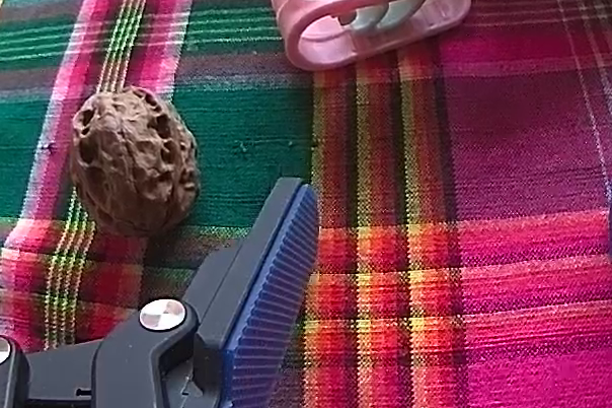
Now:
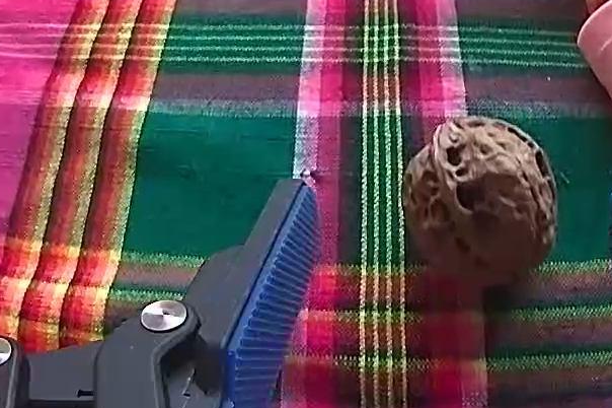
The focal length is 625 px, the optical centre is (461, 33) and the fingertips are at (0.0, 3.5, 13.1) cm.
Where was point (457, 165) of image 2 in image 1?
[85, 126]
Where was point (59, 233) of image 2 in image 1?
out of view
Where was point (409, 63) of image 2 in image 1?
[140, 48]
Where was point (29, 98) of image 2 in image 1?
out of view
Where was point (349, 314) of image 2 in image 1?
[45, 257]
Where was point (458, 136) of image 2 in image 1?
[95, 101]
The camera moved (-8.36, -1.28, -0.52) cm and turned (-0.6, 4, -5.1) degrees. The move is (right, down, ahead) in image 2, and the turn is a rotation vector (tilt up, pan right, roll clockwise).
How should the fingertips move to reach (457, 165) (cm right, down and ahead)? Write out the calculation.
In image 1: (85, 126)
Lens distortion: too large to triangulate
Estimated depth ≈ 10.9 cm
Right of the camera = (x − centre x) × depth ÷ focal length = (457 − 461) × 10.9 ÷ 625 = -0.1 cm
Down from the camera = (y − centre y) × depth ÷ focal length = (165 − 33) × 10.9 ÷ 625 = 2.3 cm
Offset = (right, down, depth) − fingertips = (-0.1, 2.3, 10.9) − (0.0, 3.5, 13.1) = (-0.1, -1.2, -2.2) cm
Between the fingers? maybe
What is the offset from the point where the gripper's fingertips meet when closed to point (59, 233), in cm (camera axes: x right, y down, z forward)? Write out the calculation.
In image 1: out of view, so can't triangulate
Estimated depth ≈ 11.1 cm
Right of the camera ≈ -8.8 cm
Down from the camera ≈ 4.4 cm
Offset = (right, down, depth) − fingertips = (-8.8, 4.4, 11.1) − (0.0, 3.5, 13.1) = (-8.8, 0.9, -2.0) cm
Between the fingers? no
